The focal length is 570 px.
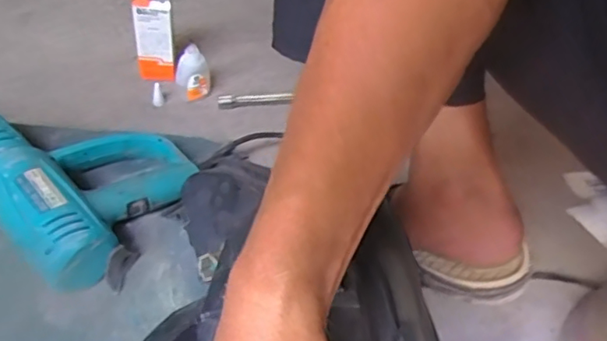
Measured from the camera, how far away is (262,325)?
213 millimetres

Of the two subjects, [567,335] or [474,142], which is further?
[567,335]

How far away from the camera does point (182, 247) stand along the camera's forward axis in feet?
1.826

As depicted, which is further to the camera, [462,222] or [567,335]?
[567,335]

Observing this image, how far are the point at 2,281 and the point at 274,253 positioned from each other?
1.341 ft

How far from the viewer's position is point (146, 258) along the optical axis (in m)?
0.558

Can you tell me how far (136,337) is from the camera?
50.9 cm

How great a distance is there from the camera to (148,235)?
22.47 inches

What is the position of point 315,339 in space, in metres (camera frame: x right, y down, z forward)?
(0.004, 0.063, 0.216)

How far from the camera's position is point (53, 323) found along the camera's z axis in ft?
1.671

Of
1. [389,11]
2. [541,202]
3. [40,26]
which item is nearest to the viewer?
[389,11]

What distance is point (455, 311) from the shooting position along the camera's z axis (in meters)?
0.604

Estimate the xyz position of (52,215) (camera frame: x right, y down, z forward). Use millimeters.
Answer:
(-222, 40, 489)

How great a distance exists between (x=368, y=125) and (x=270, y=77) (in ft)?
1.786

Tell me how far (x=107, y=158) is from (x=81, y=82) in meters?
0.185

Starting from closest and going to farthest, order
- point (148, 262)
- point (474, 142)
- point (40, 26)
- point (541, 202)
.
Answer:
1. point (474, 142)
2. point (148, 262)
3. point (541, 202)
4. point (40, 26)

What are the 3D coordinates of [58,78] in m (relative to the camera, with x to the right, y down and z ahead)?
(-0.322, -0.121, 0.722)

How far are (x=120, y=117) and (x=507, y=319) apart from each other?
506mm

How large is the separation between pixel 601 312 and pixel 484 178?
16.0 cm

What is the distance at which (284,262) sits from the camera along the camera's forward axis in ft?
0.725

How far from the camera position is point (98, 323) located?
0.511m

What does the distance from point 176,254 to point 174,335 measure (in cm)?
21.0

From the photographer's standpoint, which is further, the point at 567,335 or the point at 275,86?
the point at 275,86
